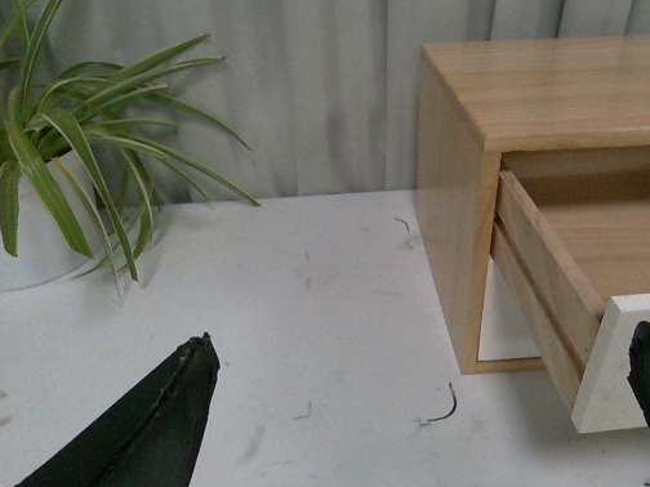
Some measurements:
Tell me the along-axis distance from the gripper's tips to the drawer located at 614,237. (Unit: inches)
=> 9.4
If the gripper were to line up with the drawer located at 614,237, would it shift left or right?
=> right
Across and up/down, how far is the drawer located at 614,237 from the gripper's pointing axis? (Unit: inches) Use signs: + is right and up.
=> [6.9, -5.1]
